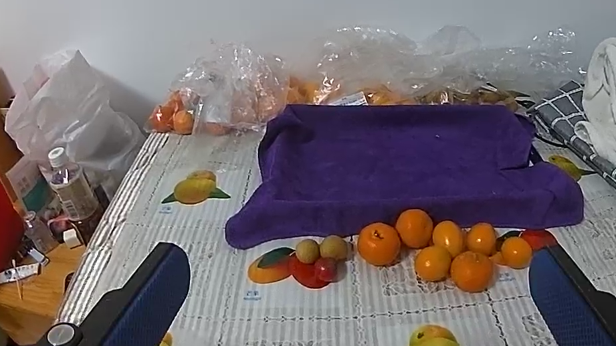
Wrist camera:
Query: Direction in the image for moving the orange fruit near (379,243) to the purple cloth near (339,171)? Pick up or down.
a) up
b) down
Result: a) up
Query: Is the orange fruit near (379,243) too wide to go between the gripper's fingers at their full opening of 28 millimeters?
a) Yes
b) No
Result: a) Yes
